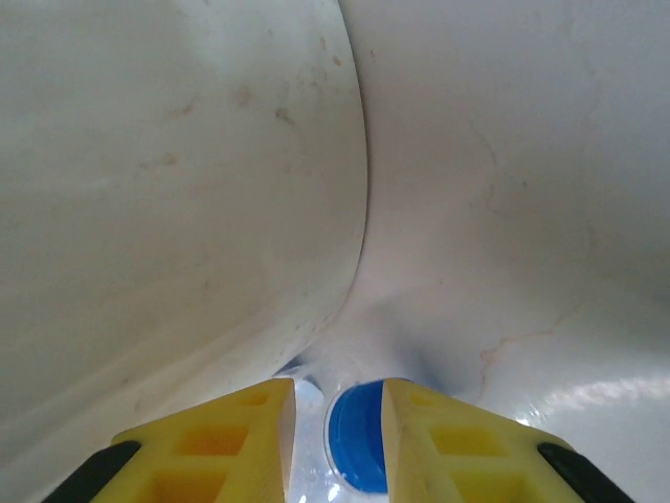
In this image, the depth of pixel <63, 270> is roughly 6.0 centimeters.
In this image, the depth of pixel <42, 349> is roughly 6.1 centimeters.
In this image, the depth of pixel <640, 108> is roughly 6.9 centimeters.
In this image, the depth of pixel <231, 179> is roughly 8.0 centimeters.
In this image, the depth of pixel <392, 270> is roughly 12.3 centimeters.
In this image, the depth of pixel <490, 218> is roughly 9.5 centimeters.
